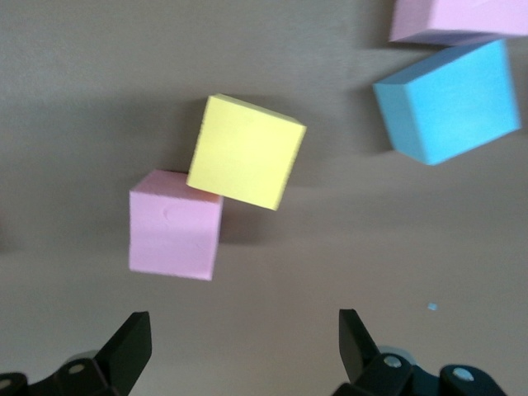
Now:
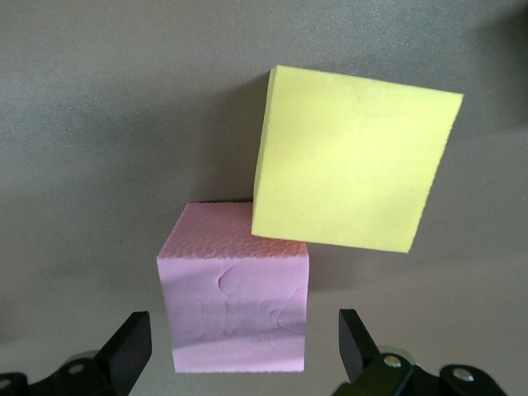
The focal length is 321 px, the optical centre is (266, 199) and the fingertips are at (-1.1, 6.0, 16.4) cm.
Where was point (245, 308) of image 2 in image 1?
[178, 231]
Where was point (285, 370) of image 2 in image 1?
[198, 277]
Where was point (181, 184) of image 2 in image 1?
[151, 155]
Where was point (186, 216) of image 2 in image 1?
[152, 175]
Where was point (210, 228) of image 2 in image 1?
[165, 183]
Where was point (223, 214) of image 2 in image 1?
[174, 177]
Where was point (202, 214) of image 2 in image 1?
[162, 175]
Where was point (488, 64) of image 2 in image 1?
[351, 113]
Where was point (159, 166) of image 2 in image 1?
[140, 141]
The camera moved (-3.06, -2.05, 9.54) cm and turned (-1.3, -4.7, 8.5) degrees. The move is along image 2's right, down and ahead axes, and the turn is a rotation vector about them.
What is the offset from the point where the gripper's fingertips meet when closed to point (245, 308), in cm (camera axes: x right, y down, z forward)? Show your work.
Same point in image 1: (178, 231)
Lens distortion: small
With the camera's turn undone = (178, 231) rotated by (1.3, 4.7, -8.5) degrees = (211, 234)
Parallax in y = 234 - 308 = -74 px
Pixels from centre = 234 - 199 = 35 px
Depth = (focal length * move down - pixels from centre * move ahead) / parallax = (321 * (-2.05) - 35 * 9.54) / (-74) = (-658.05 - 333.9) / (-74) = -991.95 / (-74) = 13.4 cm
Right of the camera = (x - centre x) * depth / focal length = (245 - 266) * 13.4 / 321 = -0.9 cm
Down from the camera = (y - centre y) * depth / focal length = (308 - 199) * 13.4 / 321 = 4.6 cm
Offset = (right, down, depth) - fingertips = (-0.9, 4.6, 13.4) - (-1.1, 6.0, 16.4) = (0.2, -1.4, -3.0) cm
Between the fingers? maybe
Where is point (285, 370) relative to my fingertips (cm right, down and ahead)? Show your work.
Same point in image 1: (198, 277)
Lens distortion: small
With the camera's turn undone = (198, 277) rotated by (1.3, 4.7, -8.5) degrees = (237, 276)
Parallax in y = 276 - 370 = -94 px
Pixels from centre = 276 - 199 = 77 px
Depth = (focal length * move down - pixels from centre * move ahead) / parallax = (321 * (-2.05) - 77 * 9.54) / (-94) = (-658.05 - 734.58) / (-94) = -1392.63 / (-94) = 14.8 cm
Right of the camera = (x - centre x) * depth / focal length = (285 - 266) * 14.8 / 321 = 0.9 cm
Down from the camera = (y - centre y) * depth / focal length = (370 - 199) * 14.8 / 321 = 7.9 cm
Offset = (right, down, depth) - fingertips = (0.9, 7.9, 14.8) - (-1.1, 6.0, 16.4) = (2.0, 1.9, -1.6) cm
Between the fingers? no
